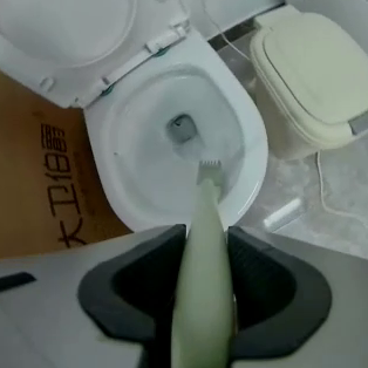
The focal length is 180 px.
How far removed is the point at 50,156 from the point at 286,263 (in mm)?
516

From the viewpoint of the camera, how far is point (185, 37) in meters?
0.314

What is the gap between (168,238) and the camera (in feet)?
0.323

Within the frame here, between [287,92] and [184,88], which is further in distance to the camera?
[184,88]

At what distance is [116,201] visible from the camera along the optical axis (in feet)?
1.235

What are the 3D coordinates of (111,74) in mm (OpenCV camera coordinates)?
(-176, -243, 350)

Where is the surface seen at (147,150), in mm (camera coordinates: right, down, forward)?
(-102, -89, 479)

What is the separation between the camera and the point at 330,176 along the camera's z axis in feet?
1.713

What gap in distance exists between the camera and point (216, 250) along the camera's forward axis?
110mm

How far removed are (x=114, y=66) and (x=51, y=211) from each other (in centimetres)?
34.8

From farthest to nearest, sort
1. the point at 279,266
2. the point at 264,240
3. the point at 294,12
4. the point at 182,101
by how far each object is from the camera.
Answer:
the point at 182,101 > the point at 294,12 > the point at 264,240 > the point at 279,266

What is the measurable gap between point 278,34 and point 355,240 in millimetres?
747

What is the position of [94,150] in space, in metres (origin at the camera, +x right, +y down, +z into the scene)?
(-0.216, -0.072, 0.404)

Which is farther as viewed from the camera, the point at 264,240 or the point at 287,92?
the point at 287,92

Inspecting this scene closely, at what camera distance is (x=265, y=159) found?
267 millimetres

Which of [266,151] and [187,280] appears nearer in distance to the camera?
[187,280]

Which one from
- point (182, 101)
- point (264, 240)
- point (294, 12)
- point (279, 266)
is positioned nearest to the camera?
point (279, 266)

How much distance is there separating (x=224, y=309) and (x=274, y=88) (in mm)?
320

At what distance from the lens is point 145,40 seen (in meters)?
0.293

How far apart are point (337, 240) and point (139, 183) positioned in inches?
27.72

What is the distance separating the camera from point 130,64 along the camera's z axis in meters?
0.339

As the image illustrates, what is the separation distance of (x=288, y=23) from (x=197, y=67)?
0.706 feet

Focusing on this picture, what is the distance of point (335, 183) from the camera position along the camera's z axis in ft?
1.692
